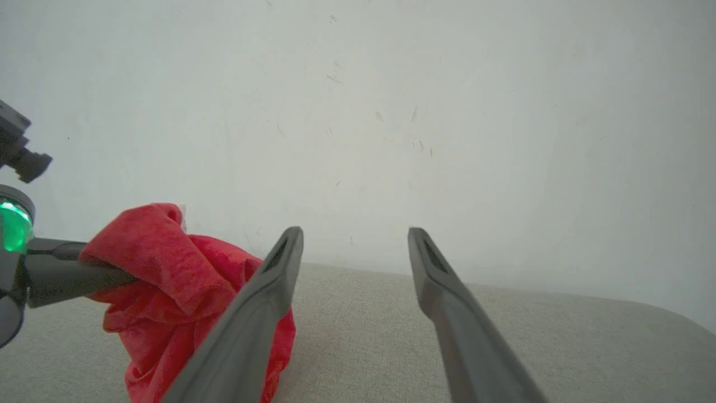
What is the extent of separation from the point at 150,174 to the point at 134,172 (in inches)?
2.14

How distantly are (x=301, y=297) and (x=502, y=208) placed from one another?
380 millimetres

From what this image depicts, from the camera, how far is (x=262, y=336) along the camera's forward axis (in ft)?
0.24

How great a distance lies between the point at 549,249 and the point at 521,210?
9.3 centimetres

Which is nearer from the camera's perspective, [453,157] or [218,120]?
[453,157]

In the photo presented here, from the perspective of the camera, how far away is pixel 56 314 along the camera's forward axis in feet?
1.08

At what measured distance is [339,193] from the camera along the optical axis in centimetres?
56.4

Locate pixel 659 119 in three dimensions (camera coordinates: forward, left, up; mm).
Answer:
(386, -451, 152)

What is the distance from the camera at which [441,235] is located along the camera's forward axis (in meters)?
0.54

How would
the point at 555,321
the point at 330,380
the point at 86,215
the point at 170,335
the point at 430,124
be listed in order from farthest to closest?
the point at 86,215 > the point at 430,124 > the point at 555,321 > the point at 330,380 > the point at 170,335

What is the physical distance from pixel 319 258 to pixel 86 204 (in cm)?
74.0

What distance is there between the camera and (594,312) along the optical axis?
1.179 feet

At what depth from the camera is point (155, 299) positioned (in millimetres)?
174

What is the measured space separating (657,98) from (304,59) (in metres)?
0.56

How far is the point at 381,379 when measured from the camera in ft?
0.83

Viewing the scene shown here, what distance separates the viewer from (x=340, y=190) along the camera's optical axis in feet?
1.83

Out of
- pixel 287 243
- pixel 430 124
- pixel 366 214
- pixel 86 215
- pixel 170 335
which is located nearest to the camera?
pixel 287 243

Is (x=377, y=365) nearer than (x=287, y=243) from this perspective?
No

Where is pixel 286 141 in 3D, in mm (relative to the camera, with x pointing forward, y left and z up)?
(552, 146, 161)

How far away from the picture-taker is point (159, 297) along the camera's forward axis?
175 mm

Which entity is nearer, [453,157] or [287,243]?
[287,243]

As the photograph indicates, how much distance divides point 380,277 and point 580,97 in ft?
1.35

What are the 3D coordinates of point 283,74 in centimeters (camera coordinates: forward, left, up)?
(50.5, 13.8, 27.3)
